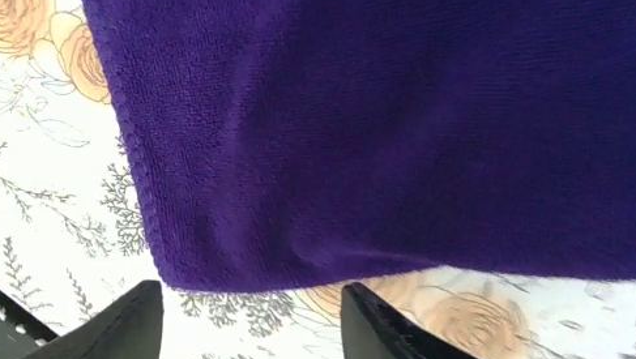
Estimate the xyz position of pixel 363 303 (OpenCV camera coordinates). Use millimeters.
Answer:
(10, 27, 124)

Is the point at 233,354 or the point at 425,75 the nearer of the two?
the point at 425,75

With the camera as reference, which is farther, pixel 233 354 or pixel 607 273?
pixel 233 354

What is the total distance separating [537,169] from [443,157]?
0.02 m

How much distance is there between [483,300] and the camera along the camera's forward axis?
175mm

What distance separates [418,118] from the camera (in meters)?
0.16

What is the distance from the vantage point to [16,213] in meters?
0.21

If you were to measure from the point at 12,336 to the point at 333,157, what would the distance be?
171mm

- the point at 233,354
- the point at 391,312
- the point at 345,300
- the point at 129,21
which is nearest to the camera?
the point at 391,312

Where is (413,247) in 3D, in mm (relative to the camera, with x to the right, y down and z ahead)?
(27, 20, 164)

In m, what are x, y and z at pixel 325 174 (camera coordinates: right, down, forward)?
(0.002, -0.001, 0.165)

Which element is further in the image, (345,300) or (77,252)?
(77,252)

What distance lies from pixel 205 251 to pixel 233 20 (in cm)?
7.1

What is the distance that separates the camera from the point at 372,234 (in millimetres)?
165

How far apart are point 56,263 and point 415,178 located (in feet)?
0.47

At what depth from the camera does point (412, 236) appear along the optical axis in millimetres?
164

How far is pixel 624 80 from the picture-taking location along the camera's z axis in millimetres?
145

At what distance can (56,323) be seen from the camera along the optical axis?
22.2 centimetres

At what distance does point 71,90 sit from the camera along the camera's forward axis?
187mm

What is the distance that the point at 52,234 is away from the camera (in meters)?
0.21

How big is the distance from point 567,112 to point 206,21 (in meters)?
0.10

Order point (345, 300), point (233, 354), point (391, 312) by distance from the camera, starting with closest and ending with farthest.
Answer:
point (391, 312) → point (345, 300) → point (233, 354)

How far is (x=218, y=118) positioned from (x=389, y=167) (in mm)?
52
